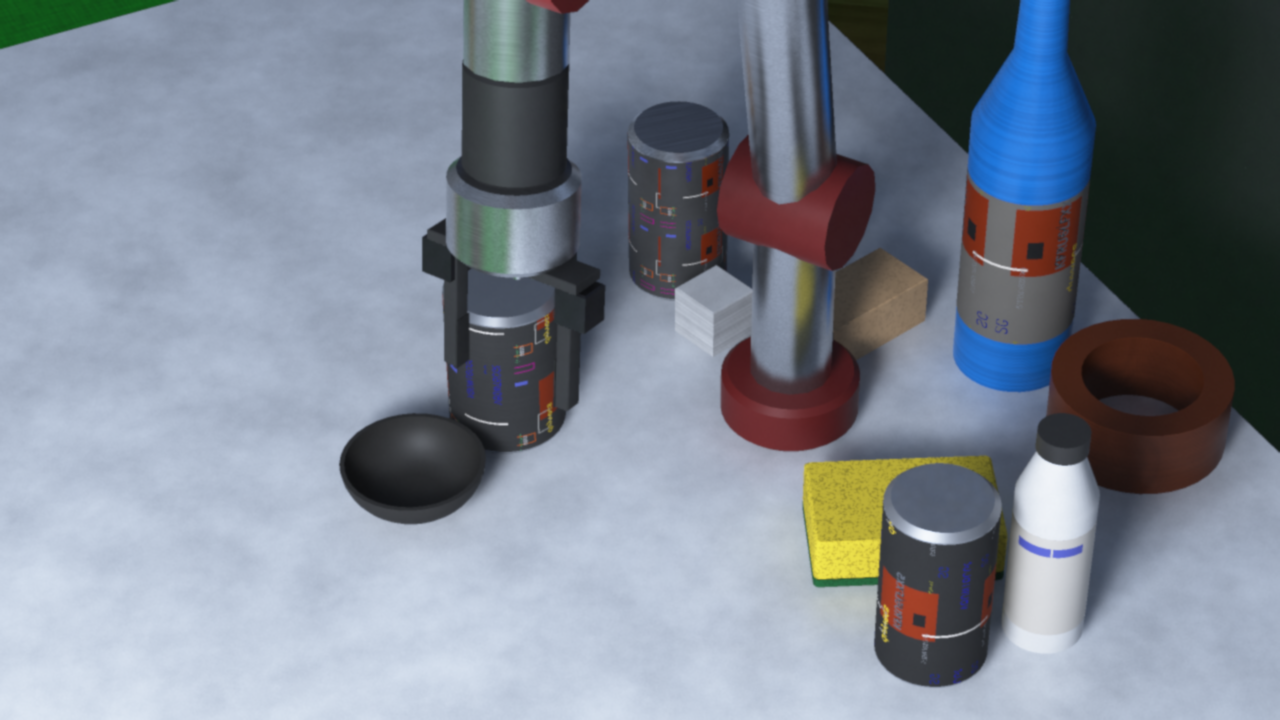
In the real scene, the bottle seen at (1052, 539) and the can seen at (507, 365) are separated by 0.36 metres, point to point.
By my estimate, pixel (479, 436) is 1.88 metres from the camera.
The camera is separated from the can seen at (507, 365) by 1.83 metres.
From the viewpoint of this photo, pixel (575, 30) is 2.25 metres away.
Relative to the camera, pixel (843, 138) sits at a depth of 2.14 metres.
Measured from the camera, pixel (712, 214) is 1.96 metres away.
From the lens, pixel (1122, 282) is about 2.45 metres away.
